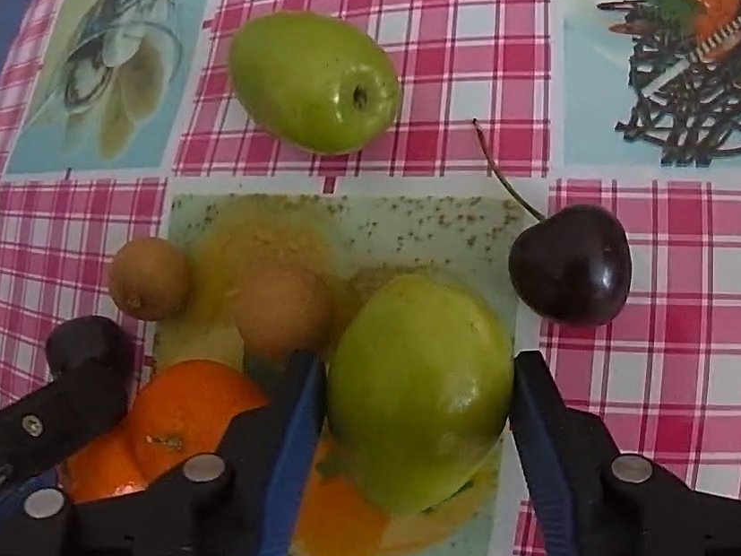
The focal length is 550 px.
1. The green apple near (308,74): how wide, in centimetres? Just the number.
3.4
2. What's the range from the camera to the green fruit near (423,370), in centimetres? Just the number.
10.1
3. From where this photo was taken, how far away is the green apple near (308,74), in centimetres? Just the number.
13.0
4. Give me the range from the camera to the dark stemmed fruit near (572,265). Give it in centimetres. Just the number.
11.4
